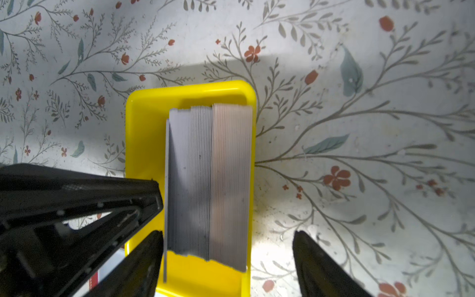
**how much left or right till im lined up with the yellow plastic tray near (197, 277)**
Left by 2.1 cm

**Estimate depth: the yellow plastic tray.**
11.6 cm

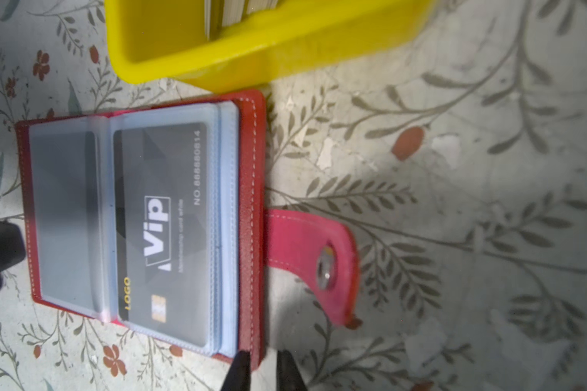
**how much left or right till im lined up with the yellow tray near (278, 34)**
Right by 0.4 cm

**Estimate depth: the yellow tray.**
5.7 cm

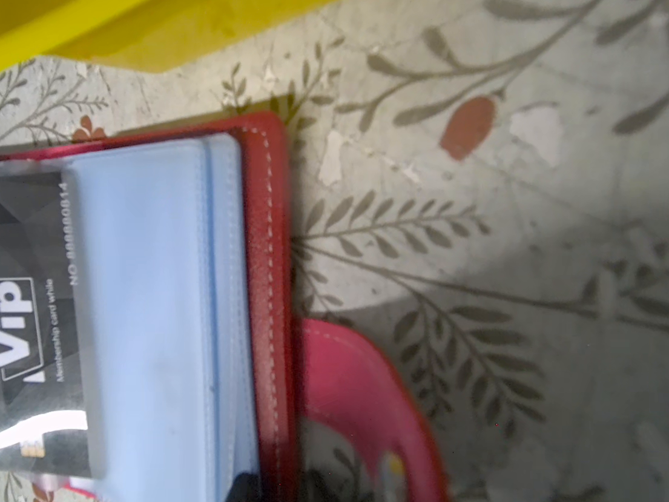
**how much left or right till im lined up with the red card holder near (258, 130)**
Left by 0.3 cm

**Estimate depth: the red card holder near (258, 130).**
8.4 cm

